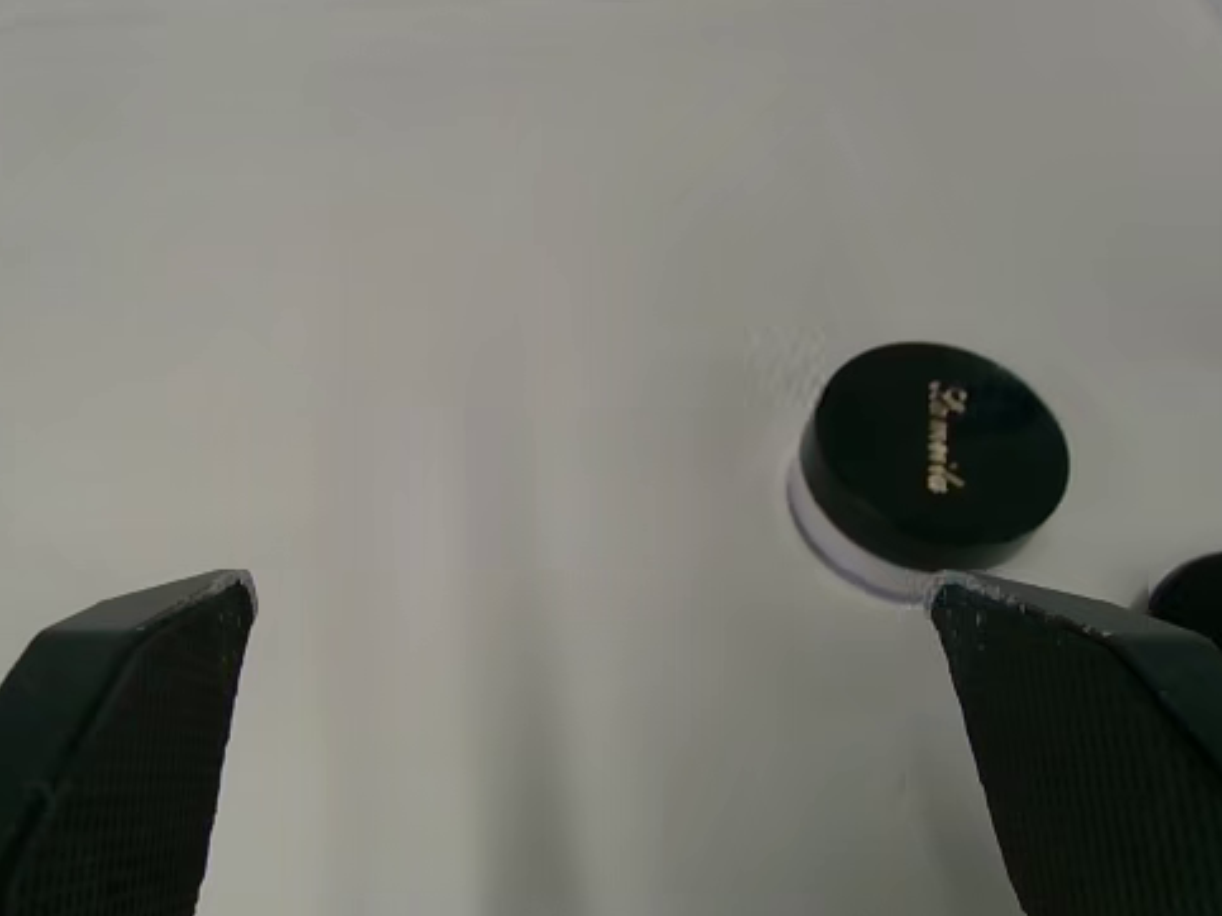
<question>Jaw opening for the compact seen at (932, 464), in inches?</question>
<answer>roughly 2.3 in</answer>
